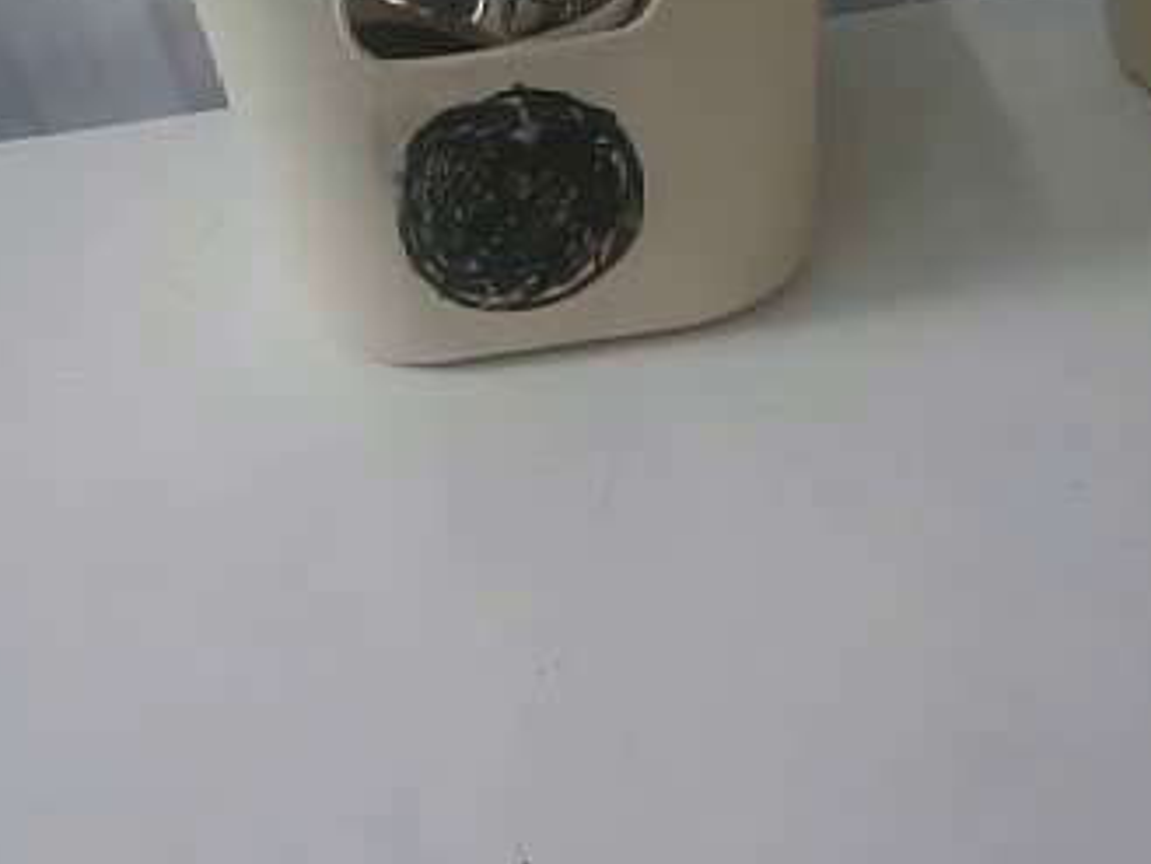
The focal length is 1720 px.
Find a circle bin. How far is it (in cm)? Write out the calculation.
Location: (659, 75)
Edge pixels: (236, 115), (816, 115)
Apparent span = 816 - 236 = 580 px
Physical span ≈ 15.7 cm
Depth = focal length * physical span / apparent span = 1720 * 15.7 / 580 = 46.6 cm
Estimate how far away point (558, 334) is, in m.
0.494
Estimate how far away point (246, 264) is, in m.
0.594
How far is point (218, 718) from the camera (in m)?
0.391
